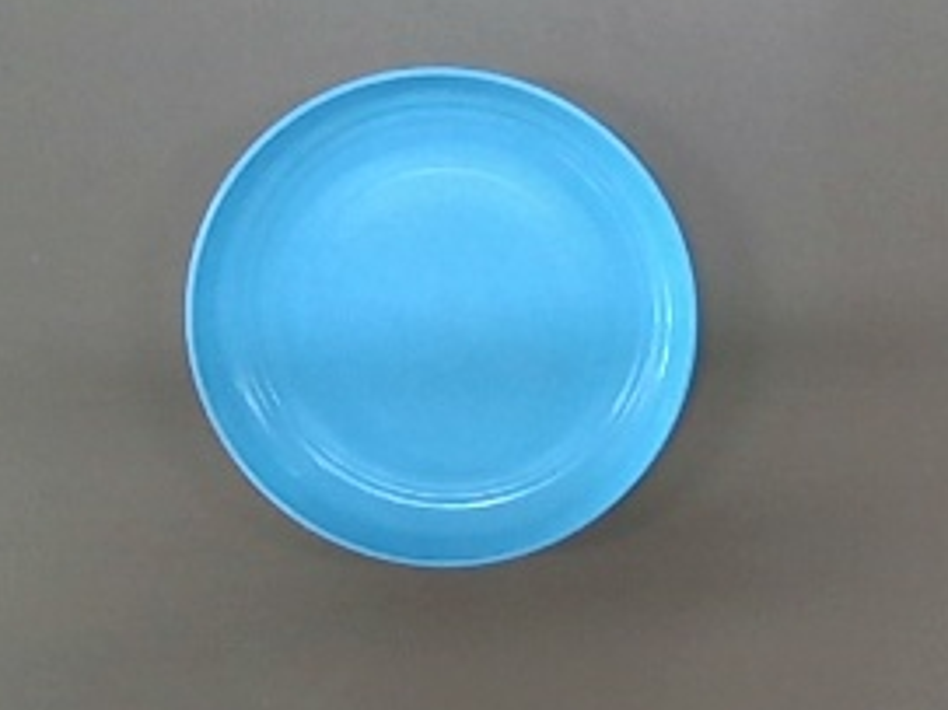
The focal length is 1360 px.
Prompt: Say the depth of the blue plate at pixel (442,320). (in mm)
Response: About 543 mm from the camera.

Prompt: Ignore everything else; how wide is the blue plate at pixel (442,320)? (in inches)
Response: 7.8 in wide.

